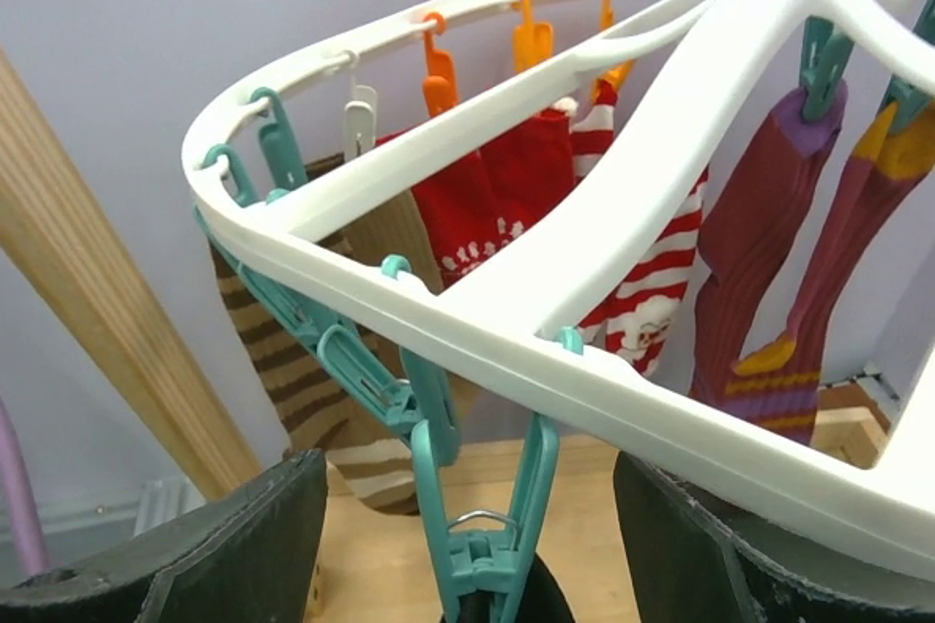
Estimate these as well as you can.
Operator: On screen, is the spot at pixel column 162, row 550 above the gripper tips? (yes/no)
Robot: no
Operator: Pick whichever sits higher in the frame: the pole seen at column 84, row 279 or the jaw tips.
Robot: the pole seen at column 84, row 279
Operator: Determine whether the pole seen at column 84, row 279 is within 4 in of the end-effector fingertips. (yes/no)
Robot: no
